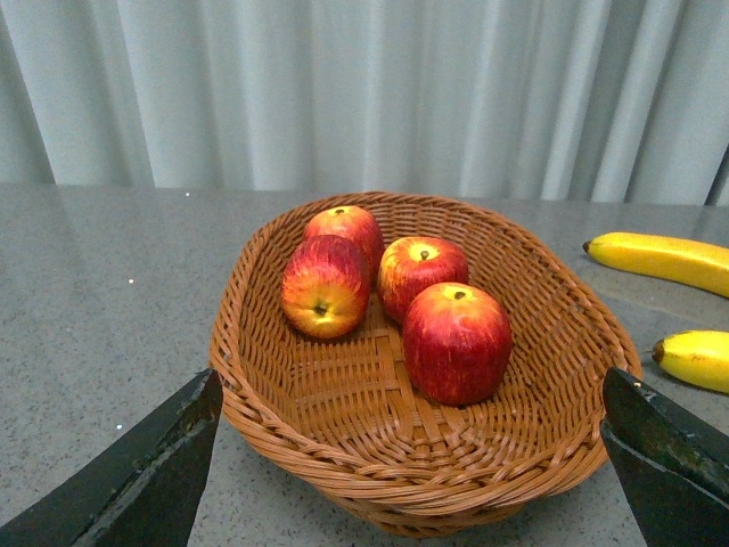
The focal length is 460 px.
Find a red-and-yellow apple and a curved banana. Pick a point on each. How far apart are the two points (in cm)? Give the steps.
Red-and-yellow apple: pixel (457, 329), depth ≈ 25.9 cm
Curved banana: pixel (691, 262), depth ≈ 43.5 cm
Gap across the image ≈ 26.8 cm
Depth gap = 43.5 - 25.9 = 17.6 cm
Total distance = √(gap across the image² + depth gap²) = √(26.8² + 17.6²) = 32.1 cm
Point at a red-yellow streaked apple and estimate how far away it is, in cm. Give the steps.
Location: (325, 285)
Opposite edges: (325, 235), (325, 337)
Apparent size = 337 - 235 = 102 px
Actual size ≈ 7.5 cm
Distance = focal length · actual size / apparent size = 460 · 7.5 / 102 = 33.8 cm
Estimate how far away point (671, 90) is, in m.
0.607
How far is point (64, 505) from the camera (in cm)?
6.2
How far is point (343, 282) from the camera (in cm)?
31.1
